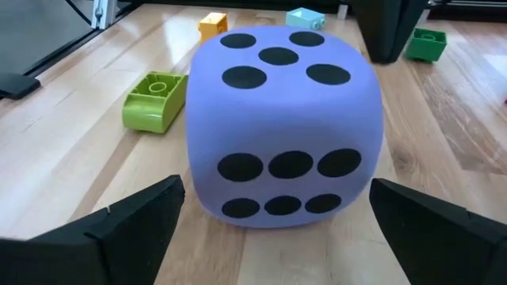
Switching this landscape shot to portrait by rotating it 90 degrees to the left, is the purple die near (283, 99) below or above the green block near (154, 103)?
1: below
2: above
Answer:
2
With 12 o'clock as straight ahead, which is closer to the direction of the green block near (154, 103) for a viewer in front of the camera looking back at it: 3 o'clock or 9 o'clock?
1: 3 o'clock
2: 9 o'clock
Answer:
1
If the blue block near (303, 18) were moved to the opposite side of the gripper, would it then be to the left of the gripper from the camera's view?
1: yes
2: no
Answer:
1
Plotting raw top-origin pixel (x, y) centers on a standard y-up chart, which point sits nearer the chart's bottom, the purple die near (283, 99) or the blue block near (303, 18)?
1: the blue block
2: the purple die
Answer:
1
